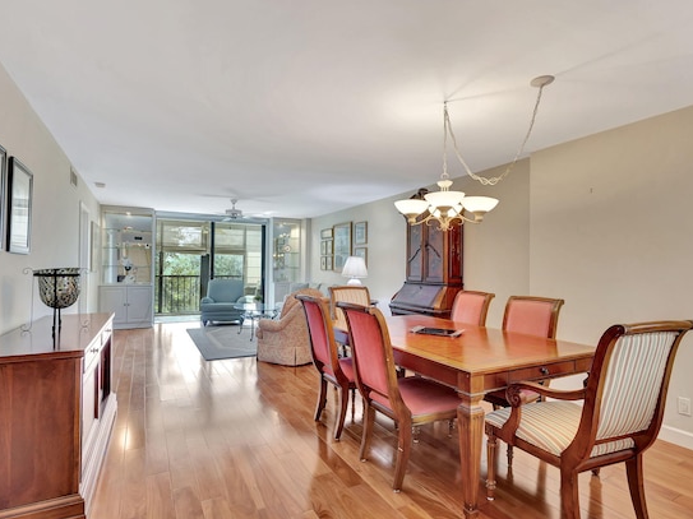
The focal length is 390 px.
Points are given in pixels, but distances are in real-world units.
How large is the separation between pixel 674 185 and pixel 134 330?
772cm

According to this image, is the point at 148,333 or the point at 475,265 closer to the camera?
the point at 475,265

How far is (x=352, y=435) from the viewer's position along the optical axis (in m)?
2.85

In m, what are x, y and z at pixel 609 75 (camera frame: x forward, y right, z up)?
(2.25, 1.53, 1.07)

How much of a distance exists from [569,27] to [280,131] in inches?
84.0

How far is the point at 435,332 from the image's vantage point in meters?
2.75

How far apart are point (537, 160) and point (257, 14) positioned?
296 cm

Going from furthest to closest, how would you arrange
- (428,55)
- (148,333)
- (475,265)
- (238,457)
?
1. (148,333)
2. (475,265)
3. (238,457)
4. (428,55)

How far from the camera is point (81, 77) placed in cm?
236

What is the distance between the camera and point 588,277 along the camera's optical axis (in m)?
3.29

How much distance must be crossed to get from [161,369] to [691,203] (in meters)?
5.17

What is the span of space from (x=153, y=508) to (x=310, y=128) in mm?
2665

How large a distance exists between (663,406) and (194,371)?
13.8 ft

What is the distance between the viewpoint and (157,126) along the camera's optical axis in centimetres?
316

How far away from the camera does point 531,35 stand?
1860 mm

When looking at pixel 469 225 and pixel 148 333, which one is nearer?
pixel 469 225

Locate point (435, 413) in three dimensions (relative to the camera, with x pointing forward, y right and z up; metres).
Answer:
(2.17, 0.50, -0.86)

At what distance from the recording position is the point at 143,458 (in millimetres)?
2469

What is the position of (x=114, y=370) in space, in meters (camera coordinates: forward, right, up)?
(4.47, -2.62, -1.25)

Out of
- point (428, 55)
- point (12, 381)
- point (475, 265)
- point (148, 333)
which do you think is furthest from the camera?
point (148, 333)

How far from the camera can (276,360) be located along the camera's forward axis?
15.7 ft

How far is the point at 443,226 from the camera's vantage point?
2883 millimetres
